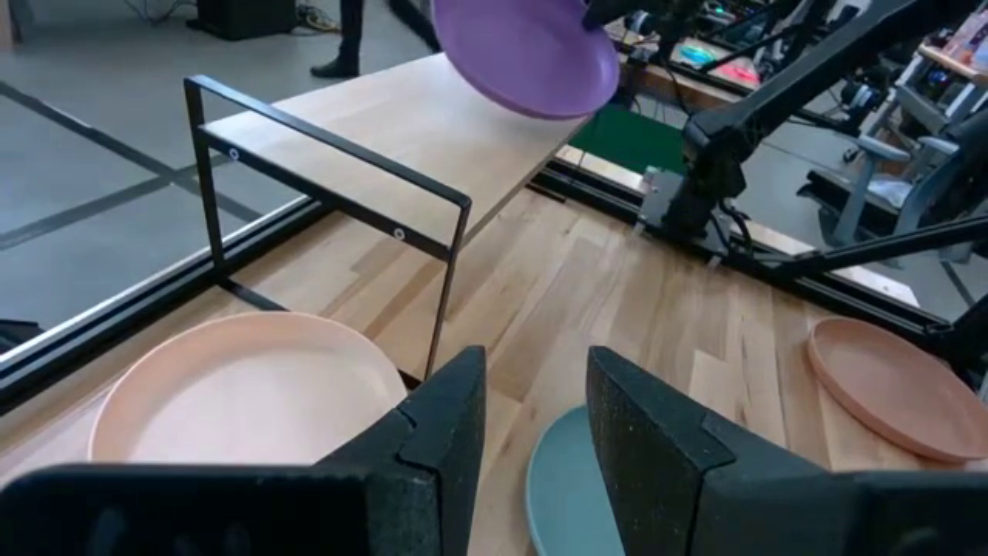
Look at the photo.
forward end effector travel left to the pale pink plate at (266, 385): 21.8 centimetres
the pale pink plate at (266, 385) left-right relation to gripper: left
